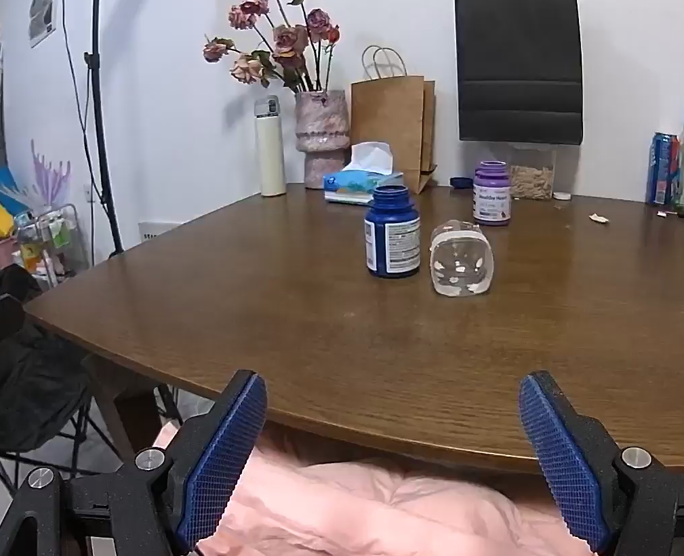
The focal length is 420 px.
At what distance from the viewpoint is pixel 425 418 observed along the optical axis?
0.265m

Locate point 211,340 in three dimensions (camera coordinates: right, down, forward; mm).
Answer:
(-125, 59, 384)

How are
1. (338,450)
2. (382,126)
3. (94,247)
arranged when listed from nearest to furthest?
(338,450)
(382,126)
(94,247)

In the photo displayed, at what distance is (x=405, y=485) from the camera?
0.898ft

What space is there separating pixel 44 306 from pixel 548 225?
78.8cm

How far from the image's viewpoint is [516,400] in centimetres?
26.6

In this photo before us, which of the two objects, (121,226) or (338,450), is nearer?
(338,450)

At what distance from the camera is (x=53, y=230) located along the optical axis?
5.113ft

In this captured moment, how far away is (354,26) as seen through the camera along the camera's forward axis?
90.2 cm

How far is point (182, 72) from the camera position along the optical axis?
1.181m

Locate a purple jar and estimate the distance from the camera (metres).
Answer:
(493, 194), 0.618 metres

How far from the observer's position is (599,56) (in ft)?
2.250

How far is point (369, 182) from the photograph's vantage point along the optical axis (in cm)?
78.4

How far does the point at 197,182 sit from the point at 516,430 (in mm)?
1303

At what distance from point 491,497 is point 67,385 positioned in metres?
1.121

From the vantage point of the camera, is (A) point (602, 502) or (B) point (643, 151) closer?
(A) point (602, 502)

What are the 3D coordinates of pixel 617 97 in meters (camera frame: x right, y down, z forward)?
(0.594, -0.396, 0.703)

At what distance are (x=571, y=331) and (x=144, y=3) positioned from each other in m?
1.617
